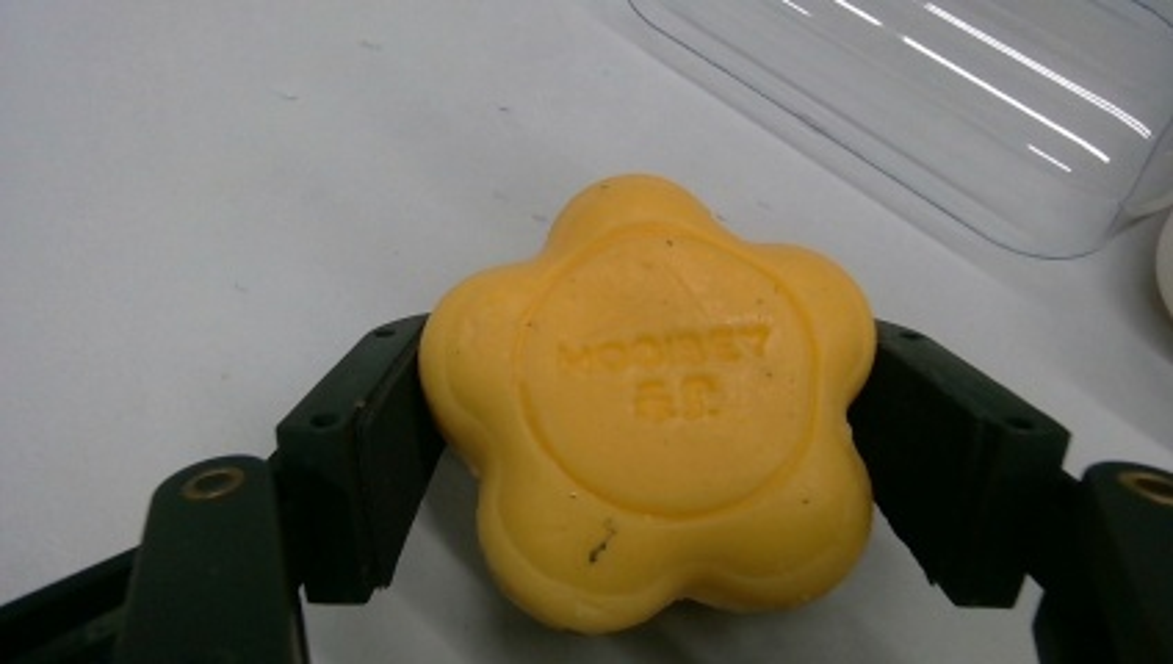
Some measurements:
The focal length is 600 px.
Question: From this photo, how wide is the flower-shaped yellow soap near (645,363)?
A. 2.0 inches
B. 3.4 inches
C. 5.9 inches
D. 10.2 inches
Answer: A.

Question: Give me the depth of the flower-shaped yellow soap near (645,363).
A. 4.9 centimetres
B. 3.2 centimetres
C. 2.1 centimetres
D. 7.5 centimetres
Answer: D.

